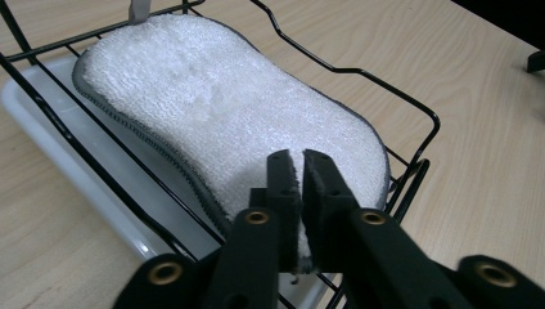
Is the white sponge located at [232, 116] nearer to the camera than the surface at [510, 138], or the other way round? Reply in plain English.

Going with the white sponge located at [232, 116].

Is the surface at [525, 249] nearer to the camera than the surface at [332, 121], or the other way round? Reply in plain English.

Going with the surface at [332, 121].

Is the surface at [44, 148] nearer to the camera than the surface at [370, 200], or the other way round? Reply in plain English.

Going with the surface at [370, 200].

